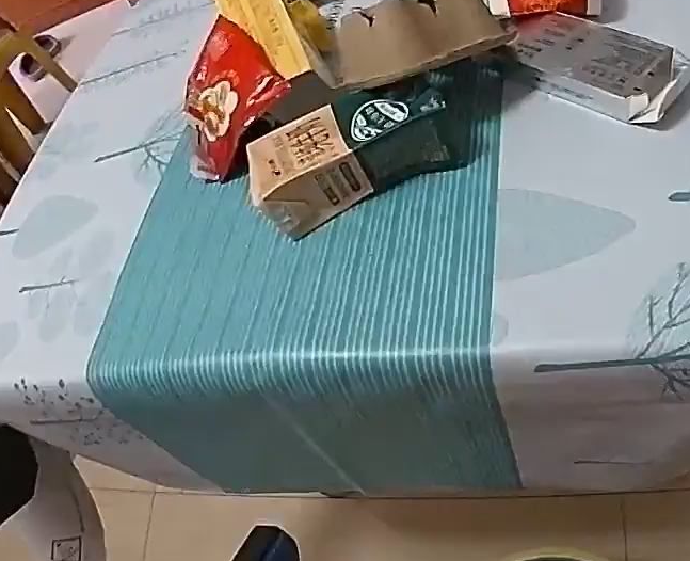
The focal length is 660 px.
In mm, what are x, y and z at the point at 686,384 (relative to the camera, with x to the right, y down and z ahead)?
(154, 45, 266)

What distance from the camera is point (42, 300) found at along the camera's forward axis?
1.373 ft

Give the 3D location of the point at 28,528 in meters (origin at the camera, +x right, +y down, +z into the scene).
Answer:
(-0.301, 0.206, 0.519)

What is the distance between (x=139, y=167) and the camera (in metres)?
0.465

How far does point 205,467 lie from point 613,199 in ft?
1.045

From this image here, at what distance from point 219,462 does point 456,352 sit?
8.52 inches

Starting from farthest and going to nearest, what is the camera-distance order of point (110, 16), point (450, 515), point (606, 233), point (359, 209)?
point (110, 16)
point (450, 515)
point (359, 209)
point (606, 233)

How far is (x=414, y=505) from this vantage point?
3.043ft

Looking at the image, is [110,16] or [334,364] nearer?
[334,364]

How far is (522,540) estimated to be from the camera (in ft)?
2.765

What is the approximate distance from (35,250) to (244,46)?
8.46 inches

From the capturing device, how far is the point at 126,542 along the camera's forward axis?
106.1 centimetres

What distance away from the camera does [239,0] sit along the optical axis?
0.416 meters

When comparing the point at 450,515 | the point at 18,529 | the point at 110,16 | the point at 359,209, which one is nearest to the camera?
the point at 359,209

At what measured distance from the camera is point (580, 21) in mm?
377

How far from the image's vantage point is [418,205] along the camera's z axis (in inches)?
13.70

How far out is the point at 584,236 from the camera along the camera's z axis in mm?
302

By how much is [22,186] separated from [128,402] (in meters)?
0.272

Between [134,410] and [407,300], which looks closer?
[407,300]

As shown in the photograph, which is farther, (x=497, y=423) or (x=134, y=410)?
(x=134, y=410)

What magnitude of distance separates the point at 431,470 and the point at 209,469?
16.1cm

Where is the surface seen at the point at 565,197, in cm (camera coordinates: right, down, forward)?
(11.1, -4.4, 32.0)

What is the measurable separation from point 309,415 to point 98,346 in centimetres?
13.6
